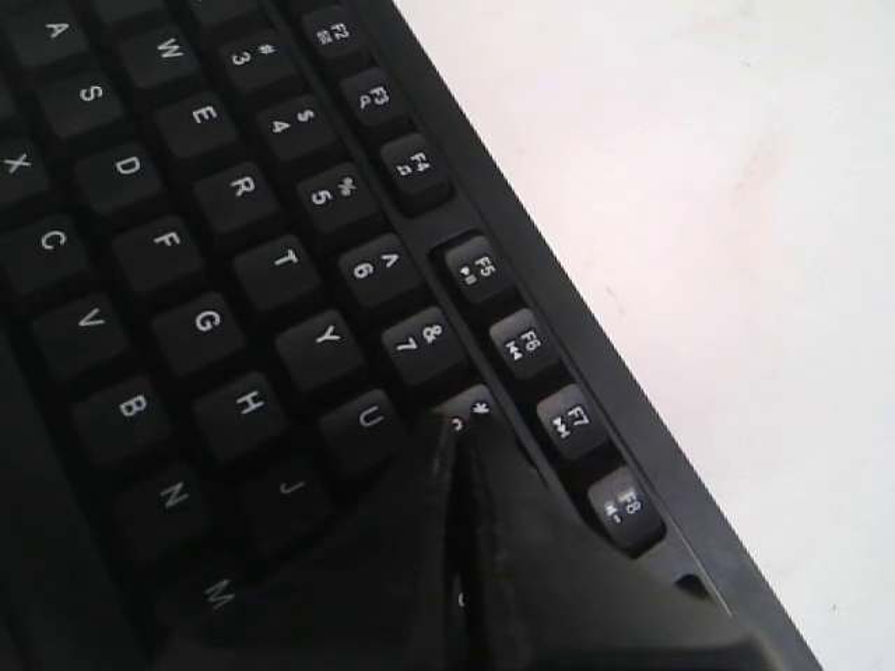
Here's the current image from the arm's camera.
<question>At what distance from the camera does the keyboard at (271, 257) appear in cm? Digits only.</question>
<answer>14</answer>
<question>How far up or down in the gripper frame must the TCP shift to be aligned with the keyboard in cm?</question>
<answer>up 3</answer>
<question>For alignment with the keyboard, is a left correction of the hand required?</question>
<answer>yes</answer>
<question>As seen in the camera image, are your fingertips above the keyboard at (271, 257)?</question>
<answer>no</answer>
